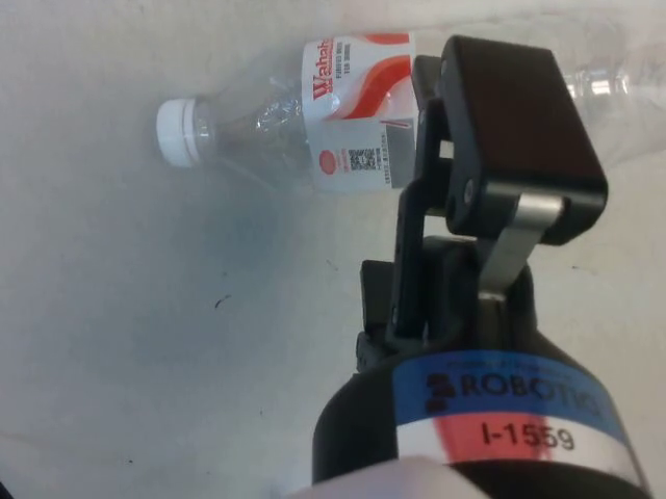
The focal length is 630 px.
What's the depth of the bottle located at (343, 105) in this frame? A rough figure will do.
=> Approx. 10 inches
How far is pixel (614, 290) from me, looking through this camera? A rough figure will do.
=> Approx. 16 inches
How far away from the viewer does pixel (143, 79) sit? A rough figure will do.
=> Approx. 12 inches
